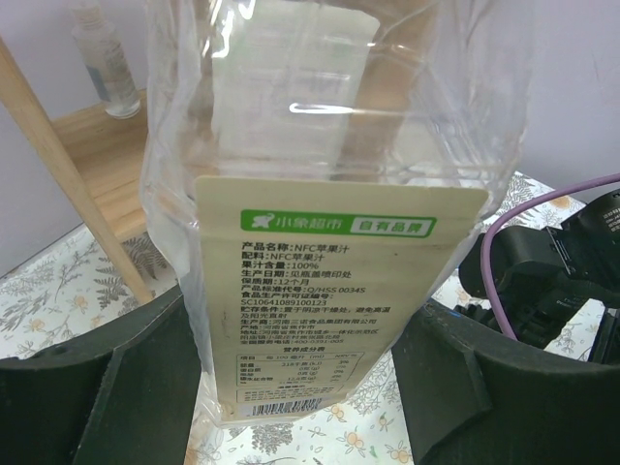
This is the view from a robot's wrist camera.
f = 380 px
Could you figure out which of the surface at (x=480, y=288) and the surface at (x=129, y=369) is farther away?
The surface at (x=480, y=288)
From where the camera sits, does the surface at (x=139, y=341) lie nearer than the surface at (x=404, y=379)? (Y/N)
Y
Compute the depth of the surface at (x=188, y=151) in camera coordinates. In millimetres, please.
68 millimeters
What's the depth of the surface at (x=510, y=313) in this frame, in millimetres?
348 millimeters
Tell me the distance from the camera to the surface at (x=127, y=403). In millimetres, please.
76 millimeters
